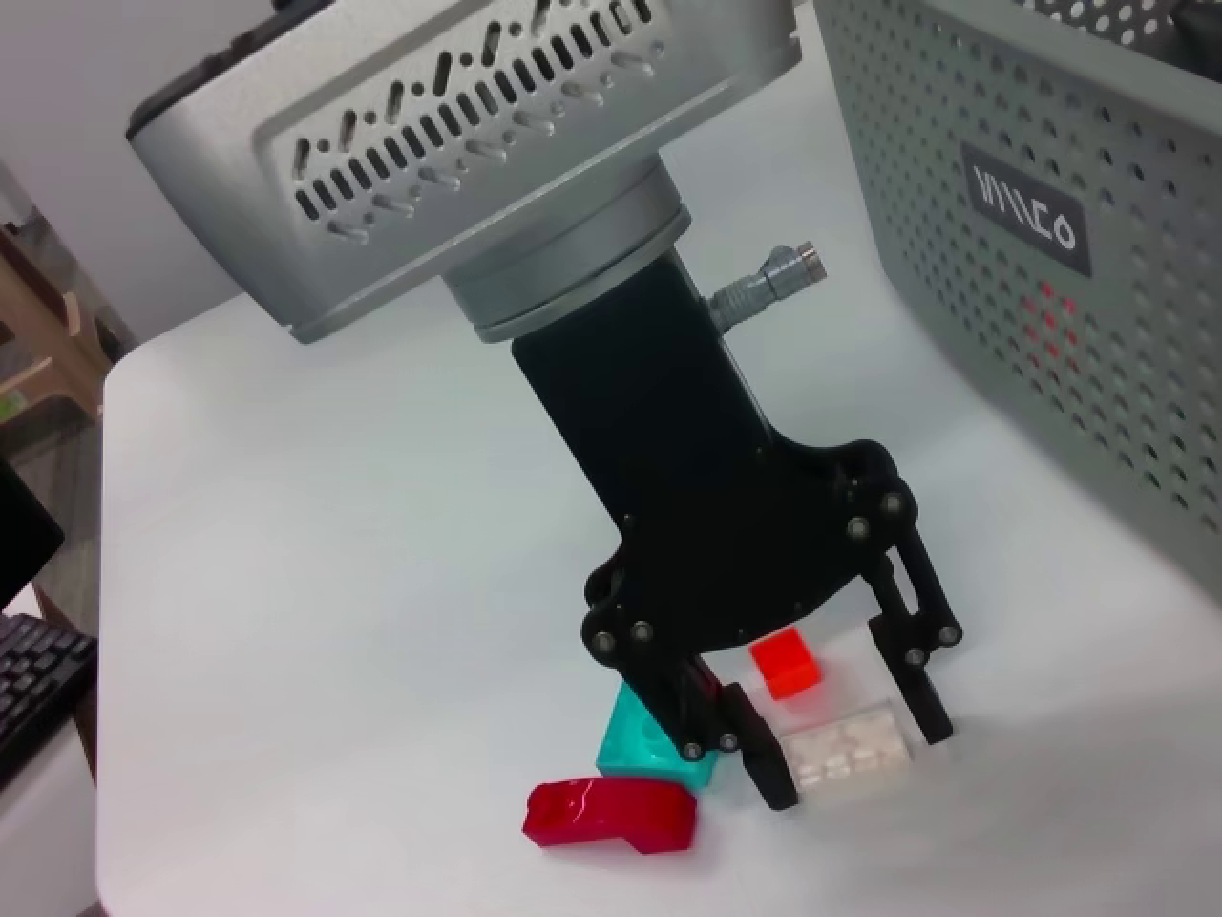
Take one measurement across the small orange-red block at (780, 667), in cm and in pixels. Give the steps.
Actual span ~ 1.6 cm
Edges: (761, 677), (811, 652)
Span in the image = sqrt((811 - 761)**2 + (677 - 652)**2) = 56 px
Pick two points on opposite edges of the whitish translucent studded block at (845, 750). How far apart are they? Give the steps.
Actual span ~ 2.0 cm
Edges: (836, 721), (858, 787)
Span in the image = sqrt((858 - 836)**2 + (787 - 721)**2) = 70 px
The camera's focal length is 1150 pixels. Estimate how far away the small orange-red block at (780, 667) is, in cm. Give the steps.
Distance = focal length * actual span / span in the image = 1150 * 1.6 / 56 = 32.9 cm
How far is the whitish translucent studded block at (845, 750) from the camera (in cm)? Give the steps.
Distance = focal length * actual span / span in the image = 1150 * 2.0 / 70 = 32.9 cm
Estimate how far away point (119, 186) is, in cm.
67.5
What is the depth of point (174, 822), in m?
0.390
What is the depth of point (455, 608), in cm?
41.7
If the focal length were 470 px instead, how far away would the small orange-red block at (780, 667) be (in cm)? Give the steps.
Distance = focal length * actual span / span in the image = 470 * 1.6 / 56 = 13.4 cm
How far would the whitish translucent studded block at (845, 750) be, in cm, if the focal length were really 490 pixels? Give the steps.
Distance = focal length * actual span / span in the image = 490 * 2.0 / 70 = 14.0 cm
